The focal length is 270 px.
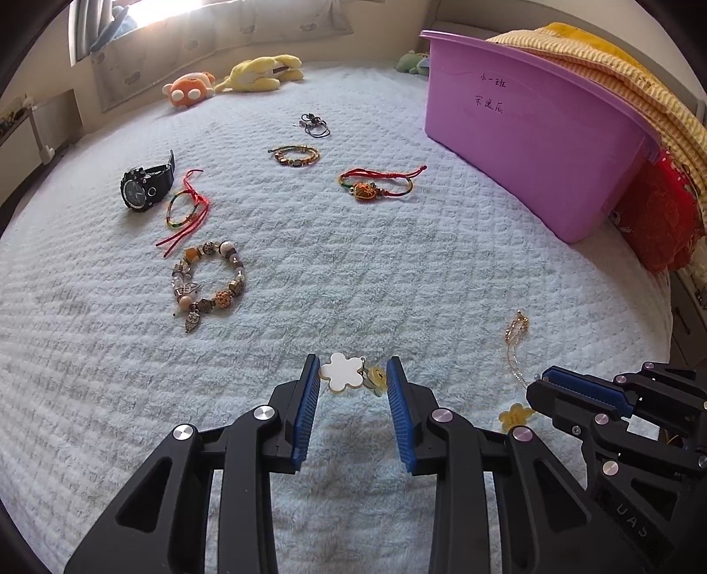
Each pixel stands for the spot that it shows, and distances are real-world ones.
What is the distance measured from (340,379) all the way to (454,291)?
0.107 meters

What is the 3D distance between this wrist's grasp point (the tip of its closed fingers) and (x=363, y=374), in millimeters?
10

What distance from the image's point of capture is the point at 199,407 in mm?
123

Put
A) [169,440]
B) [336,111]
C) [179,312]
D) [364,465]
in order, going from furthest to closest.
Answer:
1. [336,111]
2. [179,312]
3. [364,465]
4. [169,440]

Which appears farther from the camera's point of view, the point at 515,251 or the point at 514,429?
the point at 515,251

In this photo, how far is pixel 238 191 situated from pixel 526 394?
0.937 feet

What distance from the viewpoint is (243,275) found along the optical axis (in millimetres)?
179

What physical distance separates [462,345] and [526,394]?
5.5 centimetres

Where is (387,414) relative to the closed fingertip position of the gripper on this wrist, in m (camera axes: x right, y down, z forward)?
(0.018, 0.028, 0.002)

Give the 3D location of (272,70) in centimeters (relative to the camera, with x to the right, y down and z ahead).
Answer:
(-22.9, -63.2, 53.9)

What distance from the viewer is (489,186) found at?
0.279 meters

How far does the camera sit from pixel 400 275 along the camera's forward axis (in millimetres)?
190

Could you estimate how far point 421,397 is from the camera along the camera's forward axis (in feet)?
0.308

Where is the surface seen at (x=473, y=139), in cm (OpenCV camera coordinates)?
(16.1, -21.0, 29.4)

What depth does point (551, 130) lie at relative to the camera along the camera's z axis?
186 mm

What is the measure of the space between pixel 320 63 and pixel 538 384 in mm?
1338

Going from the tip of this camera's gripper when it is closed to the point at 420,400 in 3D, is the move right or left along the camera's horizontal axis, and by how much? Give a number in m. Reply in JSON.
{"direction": "right", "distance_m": 0.024}

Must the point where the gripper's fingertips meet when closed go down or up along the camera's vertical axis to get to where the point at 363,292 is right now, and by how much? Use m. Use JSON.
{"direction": "up", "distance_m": 0.037}

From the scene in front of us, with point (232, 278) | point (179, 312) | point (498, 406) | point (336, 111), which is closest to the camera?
point (498, 406)

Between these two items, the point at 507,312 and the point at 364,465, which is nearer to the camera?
the point at 364,465

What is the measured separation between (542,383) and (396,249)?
0.140 metres

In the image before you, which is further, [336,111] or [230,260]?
[336,111]

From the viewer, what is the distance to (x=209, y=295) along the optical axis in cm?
16.7

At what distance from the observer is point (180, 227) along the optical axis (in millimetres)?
205

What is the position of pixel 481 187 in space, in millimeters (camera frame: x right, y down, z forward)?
(149, -126, 275)

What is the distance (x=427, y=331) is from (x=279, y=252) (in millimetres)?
119

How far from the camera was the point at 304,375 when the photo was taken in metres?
0.105
